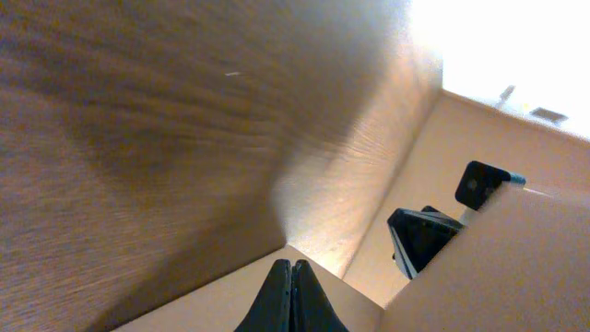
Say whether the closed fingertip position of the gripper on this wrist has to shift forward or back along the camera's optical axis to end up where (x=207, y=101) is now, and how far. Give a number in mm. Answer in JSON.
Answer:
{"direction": "forward", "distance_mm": 23}

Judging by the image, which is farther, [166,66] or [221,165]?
[221,165]

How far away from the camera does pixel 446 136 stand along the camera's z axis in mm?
847

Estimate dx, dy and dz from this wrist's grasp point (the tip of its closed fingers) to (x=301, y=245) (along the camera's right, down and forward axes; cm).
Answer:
(0.8, 5.1, 22.7)

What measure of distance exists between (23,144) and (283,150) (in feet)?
0.431

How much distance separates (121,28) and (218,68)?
0.128 ft

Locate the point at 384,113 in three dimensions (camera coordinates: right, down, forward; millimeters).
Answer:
(110, -65, 369)

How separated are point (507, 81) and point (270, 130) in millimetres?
659

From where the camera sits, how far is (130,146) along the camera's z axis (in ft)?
0.323

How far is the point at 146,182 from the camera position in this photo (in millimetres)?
111

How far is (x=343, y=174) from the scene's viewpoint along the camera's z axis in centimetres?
33.4

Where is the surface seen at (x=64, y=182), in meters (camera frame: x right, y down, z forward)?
(-0.067, 0.004, 0.086)

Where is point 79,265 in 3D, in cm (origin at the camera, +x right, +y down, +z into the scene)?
(-7.5, 3.4, 10.3)

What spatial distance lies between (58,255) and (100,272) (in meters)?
0.020

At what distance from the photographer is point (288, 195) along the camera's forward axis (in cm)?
22.8

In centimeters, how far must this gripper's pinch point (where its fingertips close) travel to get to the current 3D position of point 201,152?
6.5

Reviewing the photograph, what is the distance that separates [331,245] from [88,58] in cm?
43.0

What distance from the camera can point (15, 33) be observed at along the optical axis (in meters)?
0.064

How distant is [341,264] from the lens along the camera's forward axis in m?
0.671

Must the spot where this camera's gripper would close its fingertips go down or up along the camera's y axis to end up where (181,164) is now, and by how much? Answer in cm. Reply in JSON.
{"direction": "up", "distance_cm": 3.5}

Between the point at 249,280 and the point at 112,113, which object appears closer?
the point at 112,113

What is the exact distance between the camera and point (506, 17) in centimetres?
40.4

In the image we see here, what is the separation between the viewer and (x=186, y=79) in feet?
0.346

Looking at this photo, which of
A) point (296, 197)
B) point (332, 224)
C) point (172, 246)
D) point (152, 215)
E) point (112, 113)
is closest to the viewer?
point (112, 113)

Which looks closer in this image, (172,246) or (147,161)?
(147,161)

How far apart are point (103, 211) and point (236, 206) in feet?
0.256

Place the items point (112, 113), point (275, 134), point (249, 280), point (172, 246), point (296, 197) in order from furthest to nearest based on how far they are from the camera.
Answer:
point (296, 197) → point (249, 280) → point (275, 134) → point (172, 246) → point (112, 113)
